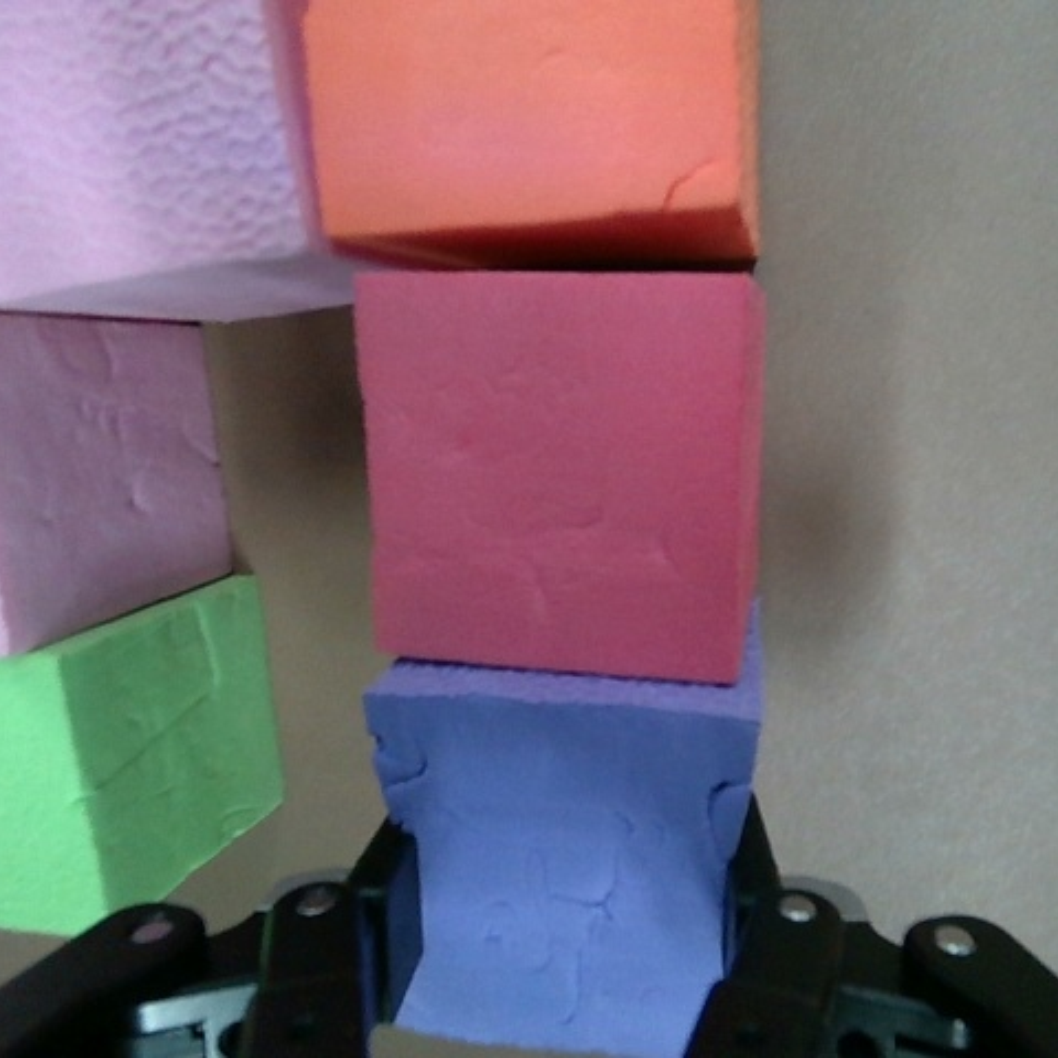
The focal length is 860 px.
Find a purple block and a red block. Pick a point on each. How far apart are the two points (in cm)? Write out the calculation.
Purple block: at (558, 858), depth ≈ 13.1 cm
Red block: at (558, 501), depth ≈ 12.3 cm
Difference across the image ≈ 5.4 cm
Depth difference = 13.1 − 12.3 = 0.8 cm
Straight-line distance = √(difference across the image² + depth difference²) = √(5.4² + 0.8²) = 5.5 cm
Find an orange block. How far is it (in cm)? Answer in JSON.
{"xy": [527, 122], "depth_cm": 11.5}
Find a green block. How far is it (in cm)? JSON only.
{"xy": [87, 761], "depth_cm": 15.8}
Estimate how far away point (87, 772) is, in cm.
15.8
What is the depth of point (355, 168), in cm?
12.1
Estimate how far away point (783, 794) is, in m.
0.193
